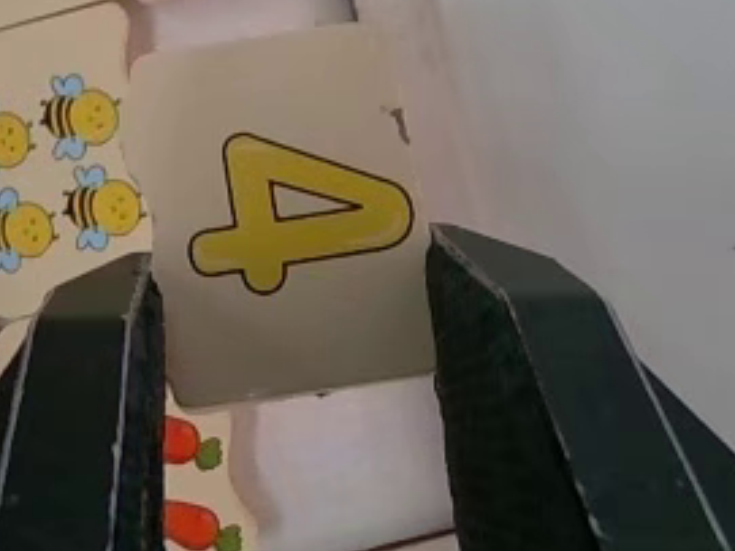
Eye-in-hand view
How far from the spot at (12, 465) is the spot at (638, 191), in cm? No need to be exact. 9 centimetres.
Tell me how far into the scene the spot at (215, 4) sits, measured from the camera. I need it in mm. 129 millimetres.
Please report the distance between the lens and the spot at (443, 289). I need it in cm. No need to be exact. 9 centimetres.
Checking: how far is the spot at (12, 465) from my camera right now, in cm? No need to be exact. 7 centimetres.
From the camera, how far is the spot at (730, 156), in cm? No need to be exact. 14 centimetres.
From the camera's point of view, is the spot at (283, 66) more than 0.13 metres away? No.
